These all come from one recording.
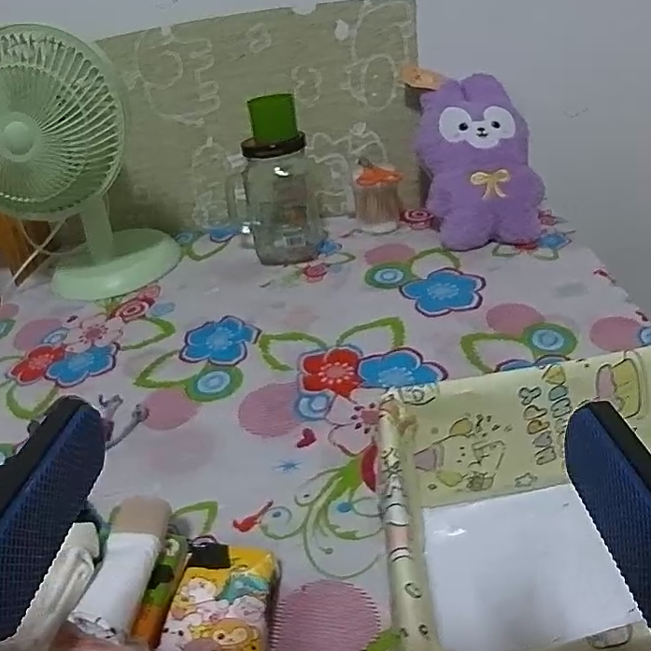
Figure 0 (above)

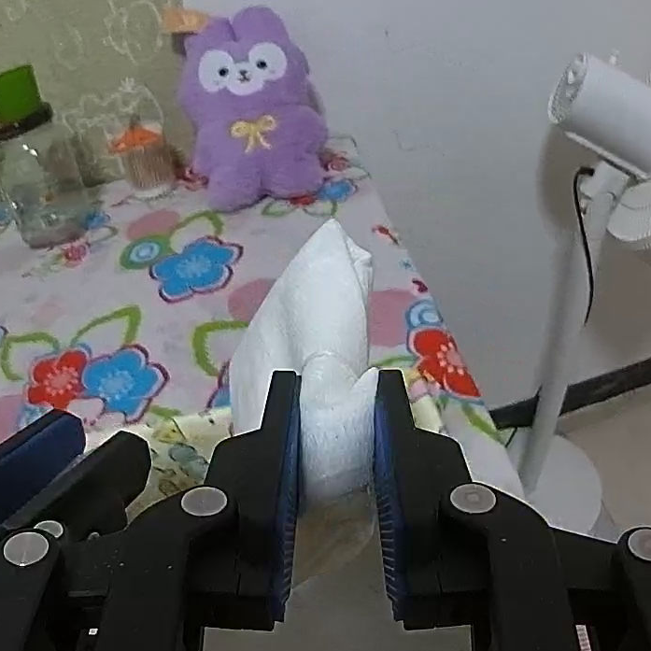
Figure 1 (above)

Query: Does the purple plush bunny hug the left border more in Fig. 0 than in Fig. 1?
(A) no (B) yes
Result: A
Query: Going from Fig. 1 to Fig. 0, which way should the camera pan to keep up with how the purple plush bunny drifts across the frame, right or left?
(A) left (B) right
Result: B
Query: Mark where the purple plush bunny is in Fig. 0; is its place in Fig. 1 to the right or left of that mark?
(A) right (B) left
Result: B
